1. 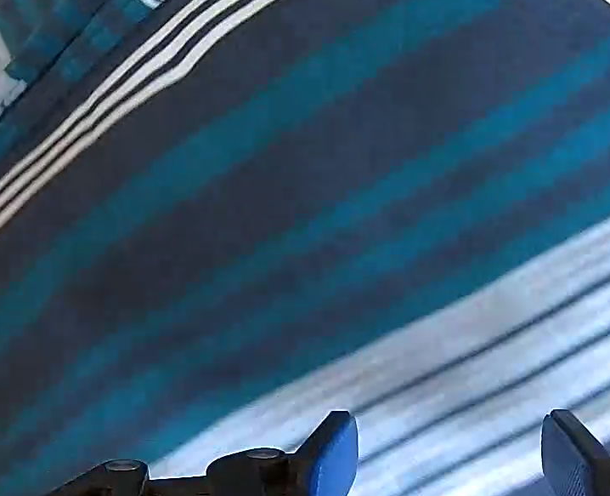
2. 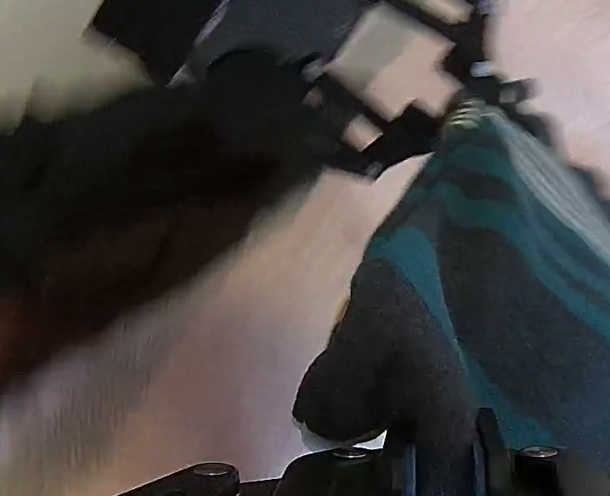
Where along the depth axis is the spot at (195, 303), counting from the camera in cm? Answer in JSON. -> {"estimate_cm": 57.4}
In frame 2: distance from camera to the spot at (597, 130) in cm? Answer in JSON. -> {"estimate_cm": 57.1}
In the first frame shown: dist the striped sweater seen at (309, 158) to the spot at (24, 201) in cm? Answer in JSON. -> {"estimate_cm": 17.5}
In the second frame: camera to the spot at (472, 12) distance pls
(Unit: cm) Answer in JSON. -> {"estimate_cm": 28.2}
